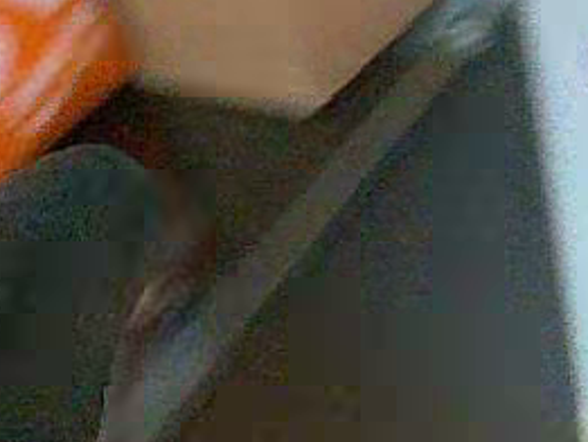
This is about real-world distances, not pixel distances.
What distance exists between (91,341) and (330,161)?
1.510 ft

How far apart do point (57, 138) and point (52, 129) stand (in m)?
0.016

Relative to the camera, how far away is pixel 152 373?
1.504ft

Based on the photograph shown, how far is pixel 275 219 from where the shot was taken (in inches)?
20.24

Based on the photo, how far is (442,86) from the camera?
569 millimetres

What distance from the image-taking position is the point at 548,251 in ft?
2.539

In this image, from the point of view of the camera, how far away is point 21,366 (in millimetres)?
73

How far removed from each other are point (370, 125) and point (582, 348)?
1.407ft

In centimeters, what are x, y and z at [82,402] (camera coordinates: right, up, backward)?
(-1.8, -1.5, -8.3)

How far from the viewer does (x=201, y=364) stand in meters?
0.456

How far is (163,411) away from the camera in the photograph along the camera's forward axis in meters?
0.443

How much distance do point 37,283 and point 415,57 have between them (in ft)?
1.790

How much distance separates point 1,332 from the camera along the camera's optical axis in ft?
0.232

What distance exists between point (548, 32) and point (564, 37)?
12 mm

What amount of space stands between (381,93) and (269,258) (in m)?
0.149

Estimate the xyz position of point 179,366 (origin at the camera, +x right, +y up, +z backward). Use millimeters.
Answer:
(-54, -69, -457)

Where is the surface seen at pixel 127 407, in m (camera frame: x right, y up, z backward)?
(-0.077, -0.086, -0.447)

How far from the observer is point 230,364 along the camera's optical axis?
1.524 feet
